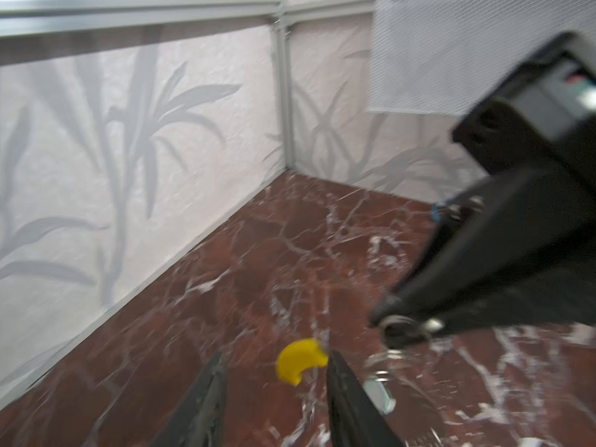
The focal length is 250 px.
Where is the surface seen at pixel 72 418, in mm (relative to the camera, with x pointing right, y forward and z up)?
(-289, 294, -233)

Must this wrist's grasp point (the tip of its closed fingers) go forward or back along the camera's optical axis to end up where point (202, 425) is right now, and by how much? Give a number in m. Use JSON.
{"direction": "back", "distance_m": 0.028}

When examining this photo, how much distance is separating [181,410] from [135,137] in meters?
0.467

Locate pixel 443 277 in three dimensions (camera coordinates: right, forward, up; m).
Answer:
(0.052, 0.096, -0.018)

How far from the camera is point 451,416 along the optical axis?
30.3 centimetres

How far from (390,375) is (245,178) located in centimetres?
53.5

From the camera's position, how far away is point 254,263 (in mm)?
489

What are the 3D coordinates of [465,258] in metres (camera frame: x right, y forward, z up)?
(0.058, 0.093, -0.011)

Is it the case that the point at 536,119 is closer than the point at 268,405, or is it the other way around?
the point at 536,119

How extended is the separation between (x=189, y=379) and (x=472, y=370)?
1.218ft

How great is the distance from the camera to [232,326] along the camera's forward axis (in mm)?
387

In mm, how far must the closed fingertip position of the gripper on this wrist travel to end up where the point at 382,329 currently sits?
46

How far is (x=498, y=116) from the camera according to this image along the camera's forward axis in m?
0.095

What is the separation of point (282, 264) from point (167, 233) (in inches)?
10.00

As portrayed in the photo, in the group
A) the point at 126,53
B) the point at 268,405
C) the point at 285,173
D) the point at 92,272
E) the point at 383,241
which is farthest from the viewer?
the point at 285,173

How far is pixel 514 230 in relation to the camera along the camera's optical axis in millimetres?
87

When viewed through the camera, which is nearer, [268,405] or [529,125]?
[529,125]

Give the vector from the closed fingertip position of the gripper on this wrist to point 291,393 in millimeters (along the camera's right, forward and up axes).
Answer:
(-1, 225, -150)

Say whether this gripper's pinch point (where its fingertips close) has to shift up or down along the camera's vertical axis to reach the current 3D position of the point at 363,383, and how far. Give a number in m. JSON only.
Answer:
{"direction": "down", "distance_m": 0.139}

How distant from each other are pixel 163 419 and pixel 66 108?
40.9 centimetres

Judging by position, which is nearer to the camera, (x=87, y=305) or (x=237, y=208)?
(x=87, y=305)

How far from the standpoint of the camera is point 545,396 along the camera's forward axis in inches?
12.58

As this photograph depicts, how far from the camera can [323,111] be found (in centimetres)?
71.1

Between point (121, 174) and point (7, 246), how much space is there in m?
0.173

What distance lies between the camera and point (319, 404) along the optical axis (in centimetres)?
31.0

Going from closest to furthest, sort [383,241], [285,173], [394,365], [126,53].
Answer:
[394,365] → [126,53] → [383,241] → [285,173]

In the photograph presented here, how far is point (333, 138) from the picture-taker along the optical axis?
73.8 cm
